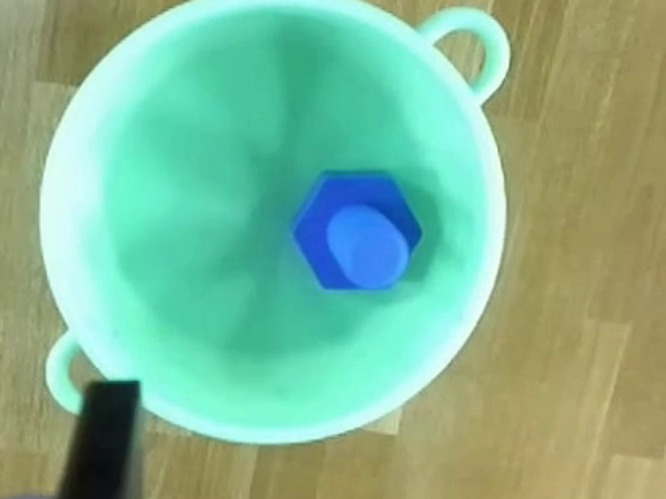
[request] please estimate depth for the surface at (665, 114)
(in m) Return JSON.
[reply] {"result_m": 0.460}
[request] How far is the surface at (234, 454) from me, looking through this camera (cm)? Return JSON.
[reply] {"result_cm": 47.1}
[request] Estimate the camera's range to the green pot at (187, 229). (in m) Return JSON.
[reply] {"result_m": 0.454}
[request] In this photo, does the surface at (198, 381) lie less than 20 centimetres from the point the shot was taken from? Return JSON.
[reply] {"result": false}
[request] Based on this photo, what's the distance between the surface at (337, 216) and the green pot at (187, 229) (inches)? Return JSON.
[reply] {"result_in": 2.5}
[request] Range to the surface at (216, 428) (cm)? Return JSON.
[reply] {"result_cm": 42.3}
